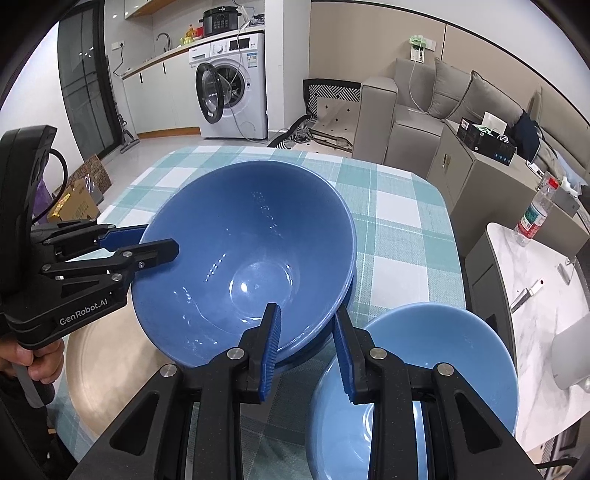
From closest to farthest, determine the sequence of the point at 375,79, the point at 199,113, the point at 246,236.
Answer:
the point at 246,236, the point at 375,79, the point at 199,113

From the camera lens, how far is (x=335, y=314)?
11.3 centimetres

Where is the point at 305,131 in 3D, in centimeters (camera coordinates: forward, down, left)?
(158.2, -97.3, 0.0)

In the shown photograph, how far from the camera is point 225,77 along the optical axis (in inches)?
44.42

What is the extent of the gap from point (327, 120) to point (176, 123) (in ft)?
4.738

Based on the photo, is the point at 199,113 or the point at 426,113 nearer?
the point at 426,113

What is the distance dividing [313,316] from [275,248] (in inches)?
3.45

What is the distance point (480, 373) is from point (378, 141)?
122.2 cm

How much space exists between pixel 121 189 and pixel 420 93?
2.318 metres

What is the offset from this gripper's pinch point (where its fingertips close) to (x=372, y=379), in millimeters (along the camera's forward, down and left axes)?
(-61, 7, -22)

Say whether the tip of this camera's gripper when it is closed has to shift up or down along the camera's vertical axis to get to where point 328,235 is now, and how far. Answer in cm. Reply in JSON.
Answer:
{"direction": "up", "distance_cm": 5.2}

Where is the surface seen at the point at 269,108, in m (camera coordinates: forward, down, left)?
(1.322, -1.030, 0.252)

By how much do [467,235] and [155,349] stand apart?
2.835 feet

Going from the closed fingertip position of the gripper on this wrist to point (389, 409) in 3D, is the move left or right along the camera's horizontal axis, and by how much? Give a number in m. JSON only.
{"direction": "right", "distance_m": 0.023}

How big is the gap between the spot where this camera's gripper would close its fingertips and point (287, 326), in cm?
4.0

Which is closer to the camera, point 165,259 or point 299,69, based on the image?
point 165,259

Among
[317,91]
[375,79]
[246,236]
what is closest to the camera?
[246,236]

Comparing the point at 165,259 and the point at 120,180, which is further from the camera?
the point at 120,180

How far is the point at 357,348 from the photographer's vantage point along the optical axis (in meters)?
0.082

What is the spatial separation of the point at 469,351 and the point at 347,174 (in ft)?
1.191

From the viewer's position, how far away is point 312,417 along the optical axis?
103 millimetres

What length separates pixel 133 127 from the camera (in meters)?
1.740

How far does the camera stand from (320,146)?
4.768 feet

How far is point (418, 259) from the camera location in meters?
0.285

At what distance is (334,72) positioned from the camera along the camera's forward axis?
4.577 feet

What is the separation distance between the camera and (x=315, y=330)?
109 millimetres

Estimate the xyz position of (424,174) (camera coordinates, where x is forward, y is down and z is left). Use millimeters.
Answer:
(1113, -467, -683)
